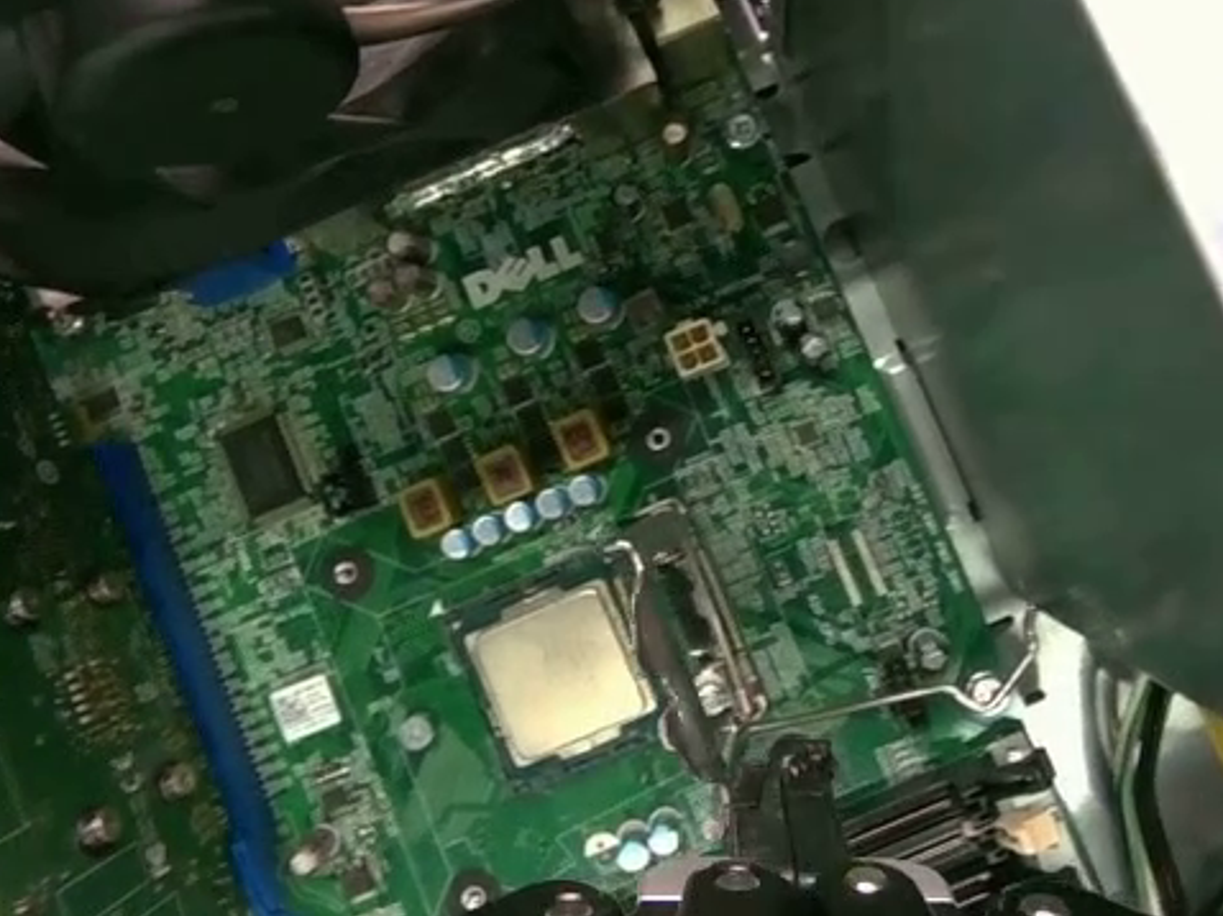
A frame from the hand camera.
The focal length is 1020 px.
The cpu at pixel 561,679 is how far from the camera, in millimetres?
Around 213mm.
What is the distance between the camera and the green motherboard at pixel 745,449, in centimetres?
Looks like 22.2cm.
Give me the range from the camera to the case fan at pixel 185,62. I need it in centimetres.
About 11.9cm.
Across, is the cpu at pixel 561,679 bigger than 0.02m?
yes
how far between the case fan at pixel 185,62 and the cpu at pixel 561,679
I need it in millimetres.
Somewhere around 141mm.
